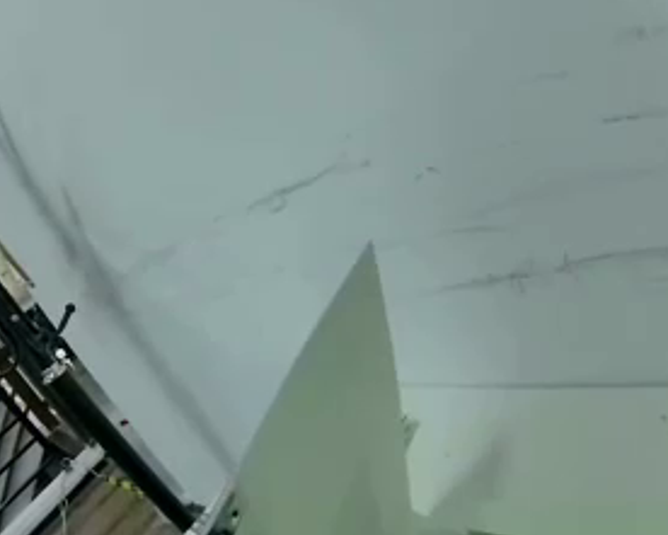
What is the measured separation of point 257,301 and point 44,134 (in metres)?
0.51

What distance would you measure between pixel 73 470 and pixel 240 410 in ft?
6.63

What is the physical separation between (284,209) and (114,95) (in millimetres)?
299

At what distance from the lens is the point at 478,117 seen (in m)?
0.34

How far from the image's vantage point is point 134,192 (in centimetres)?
53.4

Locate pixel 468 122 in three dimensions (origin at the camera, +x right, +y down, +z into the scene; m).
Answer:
(0.121, -0.128, 0.342)

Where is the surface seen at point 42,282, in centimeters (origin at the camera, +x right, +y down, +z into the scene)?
(-81.7, -0.2, 83.8)

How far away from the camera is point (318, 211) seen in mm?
438

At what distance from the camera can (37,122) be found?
0.54m

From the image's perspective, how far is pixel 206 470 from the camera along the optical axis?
0.95 meters

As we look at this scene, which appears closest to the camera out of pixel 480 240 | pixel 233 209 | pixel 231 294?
pixel 480 240

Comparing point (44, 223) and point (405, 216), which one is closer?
point (405, 216)

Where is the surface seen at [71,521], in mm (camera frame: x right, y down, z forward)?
(-1534, 1534, 1471)

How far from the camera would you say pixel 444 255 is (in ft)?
1.32

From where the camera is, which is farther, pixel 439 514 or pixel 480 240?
pixel 480 240

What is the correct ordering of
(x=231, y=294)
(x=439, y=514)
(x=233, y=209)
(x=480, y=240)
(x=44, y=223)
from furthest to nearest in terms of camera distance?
(x=44, y=223) → (x=231, y=294) → (x=233, y=209) → (x=480, y=240) → (x=439, y=514)

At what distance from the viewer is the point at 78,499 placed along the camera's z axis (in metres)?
1.61

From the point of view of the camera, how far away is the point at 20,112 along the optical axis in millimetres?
541

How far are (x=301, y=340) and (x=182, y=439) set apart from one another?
0.66 metres

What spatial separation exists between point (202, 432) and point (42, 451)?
1.97 metres

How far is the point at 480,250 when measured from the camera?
1.267ft

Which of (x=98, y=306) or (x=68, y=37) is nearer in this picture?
(x=68, y=37)

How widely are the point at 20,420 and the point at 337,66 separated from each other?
2.58 m
